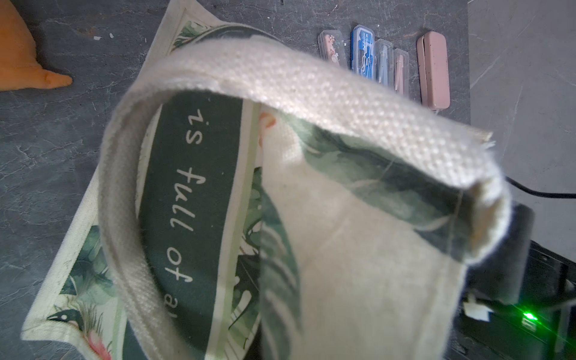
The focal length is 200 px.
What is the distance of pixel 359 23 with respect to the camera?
392 mm

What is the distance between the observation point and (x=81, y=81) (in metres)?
0.224

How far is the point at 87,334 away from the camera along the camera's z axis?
8.95 inches

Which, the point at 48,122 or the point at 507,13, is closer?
the point at 48,122

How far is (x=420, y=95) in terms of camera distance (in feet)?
1.572

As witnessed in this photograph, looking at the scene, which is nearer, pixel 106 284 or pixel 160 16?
pixel 106 284

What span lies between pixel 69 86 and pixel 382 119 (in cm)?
32.2

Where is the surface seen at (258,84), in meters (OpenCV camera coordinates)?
(-0.008, -0.023, 0.055)

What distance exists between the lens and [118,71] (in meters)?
0.238

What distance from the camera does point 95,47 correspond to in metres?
0.229

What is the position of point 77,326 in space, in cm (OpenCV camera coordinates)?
(-23.4, 16.0, 22.5)

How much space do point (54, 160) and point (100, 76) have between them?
100 millimetres

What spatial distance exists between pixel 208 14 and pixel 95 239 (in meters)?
0.302

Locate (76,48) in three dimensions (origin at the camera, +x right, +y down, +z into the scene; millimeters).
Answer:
(-234, -129, 222)

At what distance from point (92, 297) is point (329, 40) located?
482 millimetres

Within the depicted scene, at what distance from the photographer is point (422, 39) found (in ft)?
1.519

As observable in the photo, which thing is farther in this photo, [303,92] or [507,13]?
[507,13]

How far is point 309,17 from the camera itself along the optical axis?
34.3cm

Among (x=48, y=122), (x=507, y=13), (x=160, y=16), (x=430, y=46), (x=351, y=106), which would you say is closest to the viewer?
(x=351, y=106)

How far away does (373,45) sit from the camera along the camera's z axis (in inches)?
15.62

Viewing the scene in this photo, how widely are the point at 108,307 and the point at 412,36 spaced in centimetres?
70.3

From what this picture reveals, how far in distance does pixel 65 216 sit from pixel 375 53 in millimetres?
534

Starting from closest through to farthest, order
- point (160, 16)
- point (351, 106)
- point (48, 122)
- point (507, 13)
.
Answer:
point (351, 106), point (48, 122), point (160, 16), point (507, 13)
